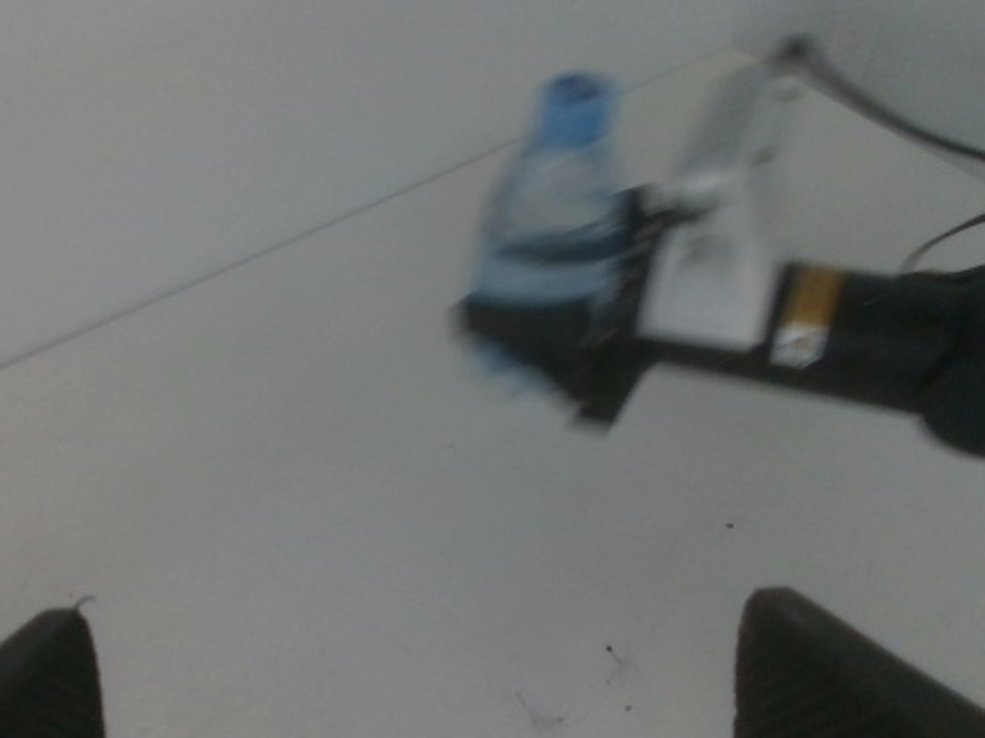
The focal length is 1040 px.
sideways move needed to align with the bottle located at (x=543, y=213)?
For the bottle located at (x=543, y=213): 6.1 centimeters to the right.
Work out how far the bottle located at (x=543, y=213) is from the camera's viewpoint.
Close to 42.3 centimeters.
